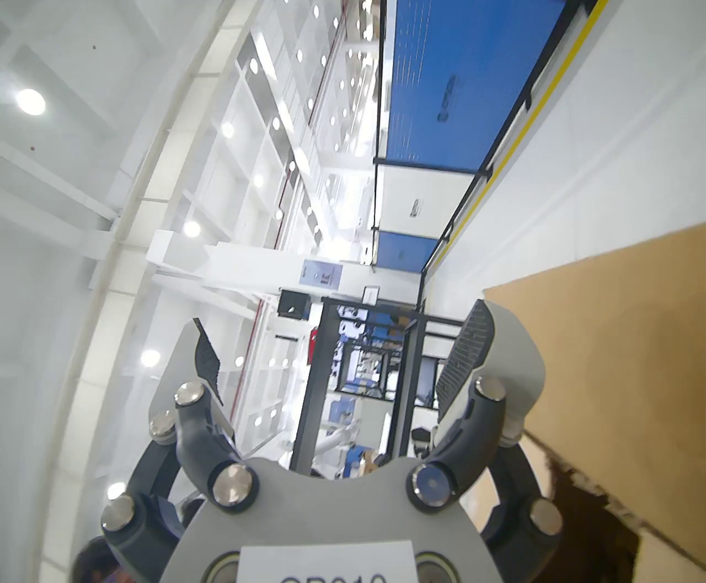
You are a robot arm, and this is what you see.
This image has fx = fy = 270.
> Of the two, the spot at pixel (476,125) and the spot at pixel (464,74), which is closest to the camera? Answer in a sentence.
Pretty sure it's the spot at pixel (464,74).
> How much greater is the camera distance to the spot at pixel (479,40) than to the spot at pixel (578,57)? A rough figure will do. Tell me briefly.
Close to 0.2 meters.
> what is distance of the spot at pixel (468,96) to the camera
A rough figure will do. Tell me briefly.
Maybe 1.9 meters.
> Determine whether the spot at pixel (387,158) is located at a distance greater than 1 meter from the camera. True or false?
True.
> How far apart are the spot at pixel (578,57) and the spot at pixel (387,158) in real space, point to point? A rough figure will do. Tell me briefly.
Approximately 1.6 meters.
> What's the z-distance of the spot at pixel (511,139) from the camera? A rough figure will do. Tell me briefly.
Maybe 2.1 meters.
> Please give distance of the spot at pixel (468,96) from the spot at pixel (476,125). A rough figure will do. Tell me briefly.
Straight line: 0.3 meters.
